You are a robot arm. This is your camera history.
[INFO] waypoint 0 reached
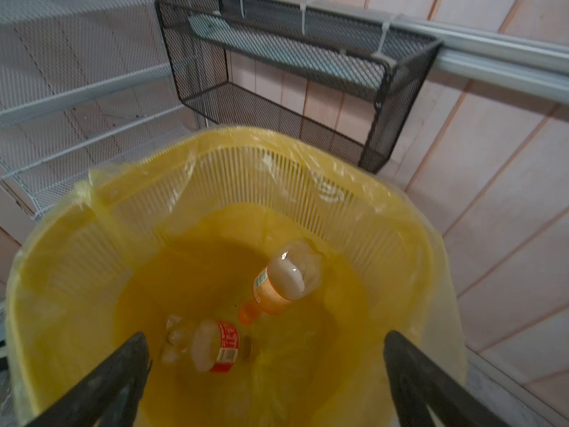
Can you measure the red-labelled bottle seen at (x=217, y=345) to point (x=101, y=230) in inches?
7.6 inches
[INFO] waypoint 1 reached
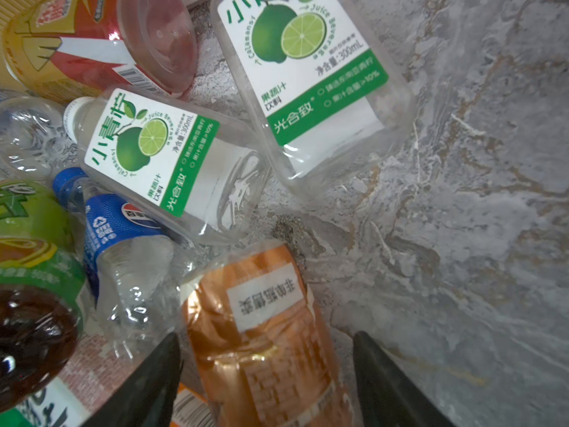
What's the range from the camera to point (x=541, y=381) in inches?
4.2 inches
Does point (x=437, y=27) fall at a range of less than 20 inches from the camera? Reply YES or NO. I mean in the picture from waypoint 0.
YES
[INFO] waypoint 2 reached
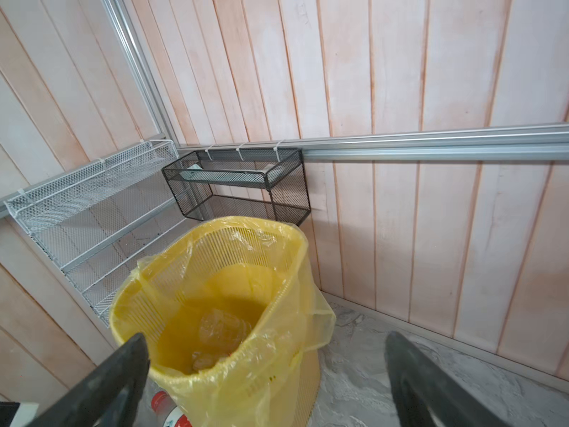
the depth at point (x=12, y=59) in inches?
16.6 inches
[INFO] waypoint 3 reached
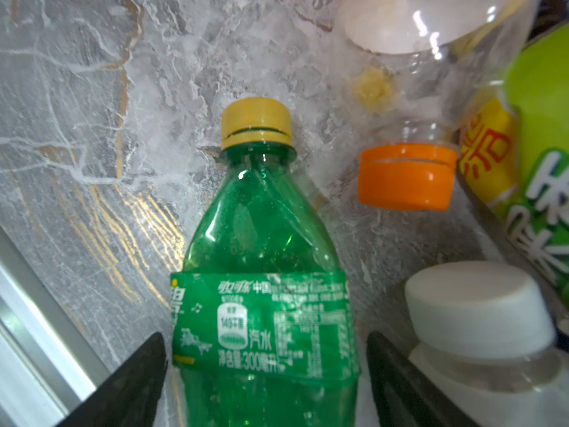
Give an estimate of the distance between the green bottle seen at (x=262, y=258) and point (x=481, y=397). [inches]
3.3 inches
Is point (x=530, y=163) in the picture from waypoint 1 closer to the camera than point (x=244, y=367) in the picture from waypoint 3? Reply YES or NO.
NO
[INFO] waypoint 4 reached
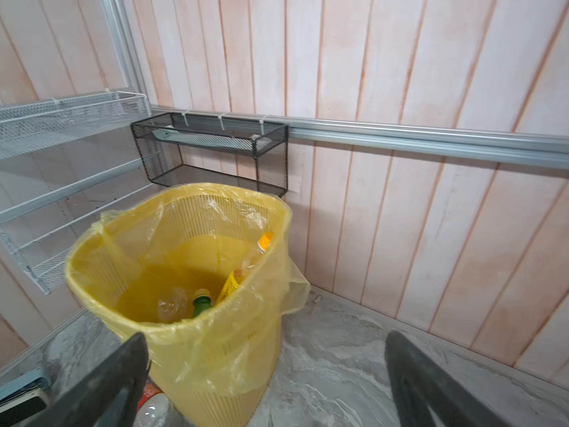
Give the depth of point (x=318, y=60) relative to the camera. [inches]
16.3 inches
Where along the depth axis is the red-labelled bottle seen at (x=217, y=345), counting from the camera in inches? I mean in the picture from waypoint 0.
11.8 inches
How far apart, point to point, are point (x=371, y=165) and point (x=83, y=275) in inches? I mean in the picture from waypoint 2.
27.1 inches
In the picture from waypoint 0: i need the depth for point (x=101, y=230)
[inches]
7.5 inches
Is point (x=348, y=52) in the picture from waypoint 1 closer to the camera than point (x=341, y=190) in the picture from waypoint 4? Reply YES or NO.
YES
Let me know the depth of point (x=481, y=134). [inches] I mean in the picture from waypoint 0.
11.6 inches
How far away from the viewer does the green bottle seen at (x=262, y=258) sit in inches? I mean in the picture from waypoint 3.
3.3 inches
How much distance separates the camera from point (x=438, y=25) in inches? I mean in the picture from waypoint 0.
9.8 inches
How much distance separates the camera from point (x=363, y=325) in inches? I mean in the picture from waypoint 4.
21.1 inches
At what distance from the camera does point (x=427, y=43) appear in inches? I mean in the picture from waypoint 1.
5.4 inches
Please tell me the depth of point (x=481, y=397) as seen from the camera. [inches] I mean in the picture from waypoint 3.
3.3 inches
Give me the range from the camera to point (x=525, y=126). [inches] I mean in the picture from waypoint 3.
3.3 inches
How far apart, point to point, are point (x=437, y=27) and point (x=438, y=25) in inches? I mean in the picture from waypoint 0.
0.2 inches
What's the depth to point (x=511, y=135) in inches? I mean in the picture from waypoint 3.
3.5 inches
